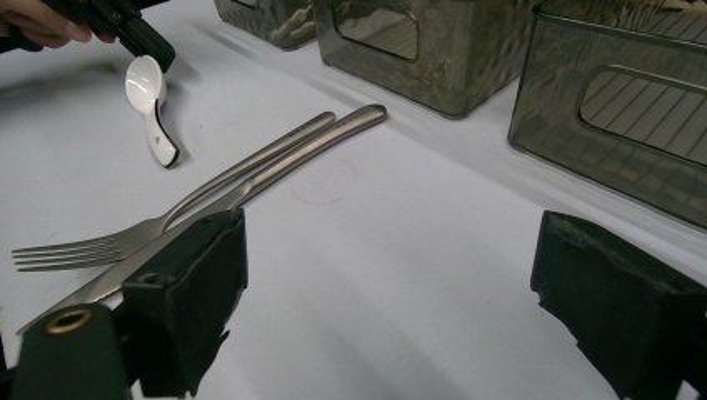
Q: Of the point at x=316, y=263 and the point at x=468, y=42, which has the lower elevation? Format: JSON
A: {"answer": "point at x=316, y=263"}
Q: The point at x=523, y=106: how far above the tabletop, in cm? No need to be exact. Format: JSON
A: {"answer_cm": 3}
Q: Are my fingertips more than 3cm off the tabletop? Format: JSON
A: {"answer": true}
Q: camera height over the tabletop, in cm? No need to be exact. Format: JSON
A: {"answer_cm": 14}
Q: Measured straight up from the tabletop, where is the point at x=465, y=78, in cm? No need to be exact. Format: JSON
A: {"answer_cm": 3}
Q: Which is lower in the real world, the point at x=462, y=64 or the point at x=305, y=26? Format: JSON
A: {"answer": "point at x=305, y=26"}
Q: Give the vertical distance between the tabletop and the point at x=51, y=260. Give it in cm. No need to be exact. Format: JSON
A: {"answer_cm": 2}
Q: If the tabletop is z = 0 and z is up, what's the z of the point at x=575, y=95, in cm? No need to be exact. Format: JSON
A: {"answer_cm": 4}
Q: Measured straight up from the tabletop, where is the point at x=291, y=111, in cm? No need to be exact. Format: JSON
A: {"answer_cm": 0}
